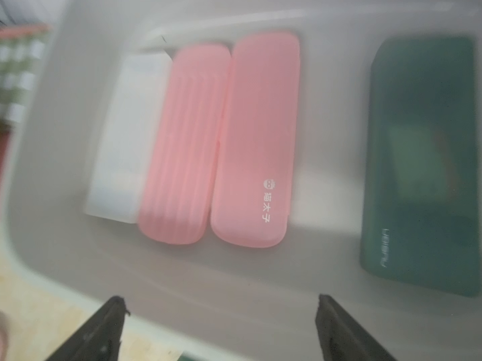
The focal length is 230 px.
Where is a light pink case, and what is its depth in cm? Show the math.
Position in the image: (251, 198)
Endpoints: (246, 246), (269, 33)
Apparent span = √((269 − 246)² + (246 − 33)²) = 214 px
Actual span ≈ 20.9 cm
Distance = focal length × actual span ÷ apparent span = 230 × 20.9 ÷ 214 = 22.5 cm
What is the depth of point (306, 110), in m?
0.226
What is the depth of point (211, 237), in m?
0.226
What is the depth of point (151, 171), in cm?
24.7
